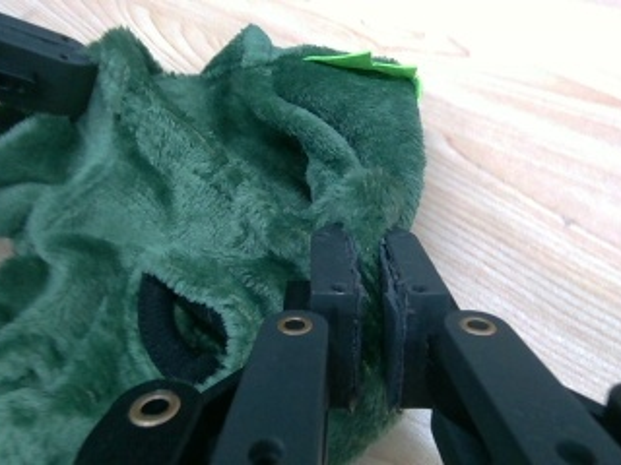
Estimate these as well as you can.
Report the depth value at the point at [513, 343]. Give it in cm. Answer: 6cm
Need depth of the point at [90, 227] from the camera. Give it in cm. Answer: 14cm
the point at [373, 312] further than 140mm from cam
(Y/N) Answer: N
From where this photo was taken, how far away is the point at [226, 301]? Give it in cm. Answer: 10cm
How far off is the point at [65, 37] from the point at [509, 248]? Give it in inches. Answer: 7in
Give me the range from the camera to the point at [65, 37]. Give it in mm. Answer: 151mm
